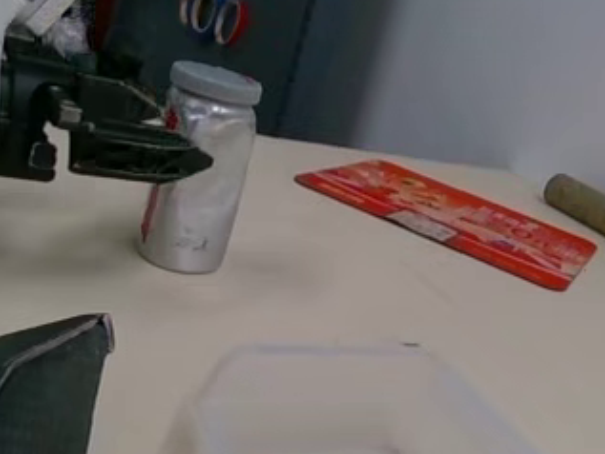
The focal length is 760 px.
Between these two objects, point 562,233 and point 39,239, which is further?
point 562,233

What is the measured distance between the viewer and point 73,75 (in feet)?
1.236

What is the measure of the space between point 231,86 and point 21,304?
15.6 centimetres

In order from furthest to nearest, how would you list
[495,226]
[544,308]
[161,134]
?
[495,226] > [544,308] > [161,134]

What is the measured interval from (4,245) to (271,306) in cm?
15.1

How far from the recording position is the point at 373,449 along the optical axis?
0.325 m

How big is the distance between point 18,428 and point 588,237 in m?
0.829

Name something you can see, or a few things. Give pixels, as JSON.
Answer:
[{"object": "box", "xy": [302, 363]}]

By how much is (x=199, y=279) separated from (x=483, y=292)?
0.749 ft

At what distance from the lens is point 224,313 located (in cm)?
41.5

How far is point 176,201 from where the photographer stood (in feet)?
1.420

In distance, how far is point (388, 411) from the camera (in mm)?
336

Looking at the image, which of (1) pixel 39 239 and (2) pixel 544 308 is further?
(2) pixel 544 308

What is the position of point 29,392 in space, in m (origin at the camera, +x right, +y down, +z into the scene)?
(-0.027, 0.016, 0.074)

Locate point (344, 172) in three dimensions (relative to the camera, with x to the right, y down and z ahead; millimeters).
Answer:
(44, -56, 791)

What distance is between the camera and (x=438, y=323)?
0.484 metres

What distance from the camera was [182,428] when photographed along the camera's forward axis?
0.305m

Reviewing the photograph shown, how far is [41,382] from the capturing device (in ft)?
0.254
